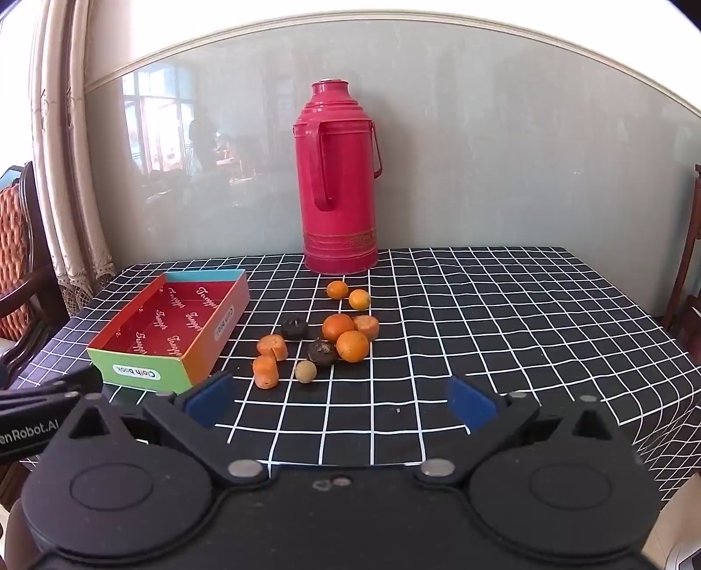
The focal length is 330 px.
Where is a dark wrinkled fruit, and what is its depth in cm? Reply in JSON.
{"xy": [322, 353], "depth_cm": 37.3}
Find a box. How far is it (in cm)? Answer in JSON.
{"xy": [166, 341], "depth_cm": 43.1}
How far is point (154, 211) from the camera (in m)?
0.71
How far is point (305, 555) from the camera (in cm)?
3.6
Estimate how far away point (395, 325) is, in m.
0.45
